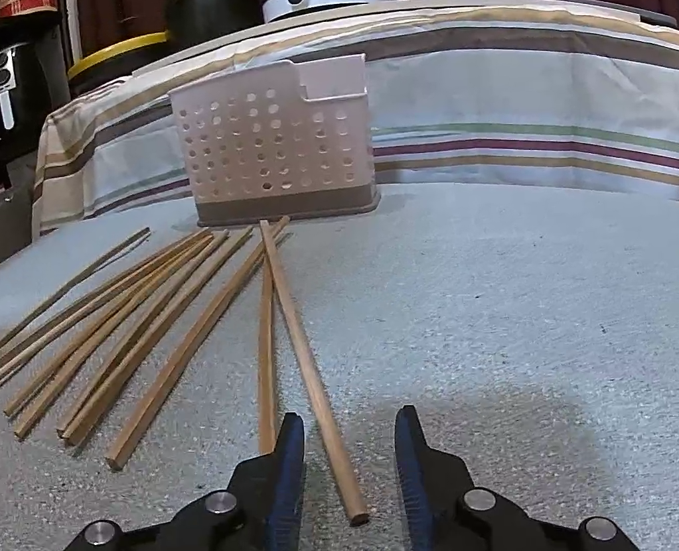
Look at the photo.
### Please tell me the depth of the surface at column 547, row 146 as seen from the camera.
17.2 inches.

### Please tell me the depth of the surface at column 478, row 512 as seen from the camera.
2.6 inches.

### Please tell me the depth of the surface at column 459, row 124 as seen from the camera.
18.2 inches.

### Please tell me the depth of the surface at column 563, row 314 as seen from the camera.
6.9 inches.

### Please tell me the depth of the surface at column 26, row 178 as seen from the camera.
34.6 inches.

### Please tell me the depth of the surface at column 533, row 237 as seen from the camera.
10.3 inches.

